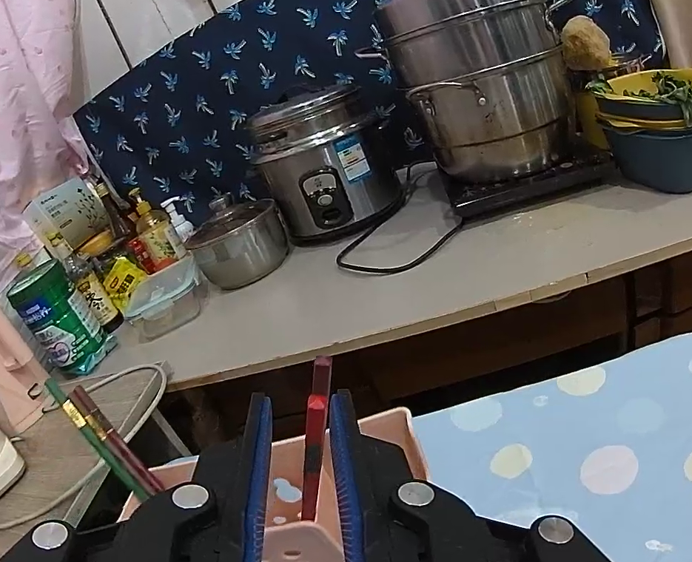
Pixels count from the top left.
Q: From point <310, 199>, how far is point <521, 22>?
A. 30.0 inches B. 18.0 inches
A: B
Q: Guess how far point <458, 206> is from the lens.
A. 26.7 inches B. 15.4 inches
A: A
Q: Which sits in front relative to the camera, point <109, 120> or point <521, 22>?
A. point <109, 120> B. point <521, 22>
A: B
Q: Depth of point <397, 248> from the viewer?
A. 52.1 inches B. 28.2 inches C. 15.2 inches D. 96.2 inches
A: B
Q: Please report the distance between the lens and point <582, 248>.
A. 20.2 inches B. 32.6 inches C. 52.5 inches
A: A
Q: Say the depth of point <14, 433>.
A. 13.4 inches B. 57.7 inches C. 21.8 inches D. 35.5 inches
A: C
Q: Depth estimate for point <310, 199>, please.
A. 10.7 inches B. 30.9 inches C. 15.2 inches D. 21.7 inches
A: B
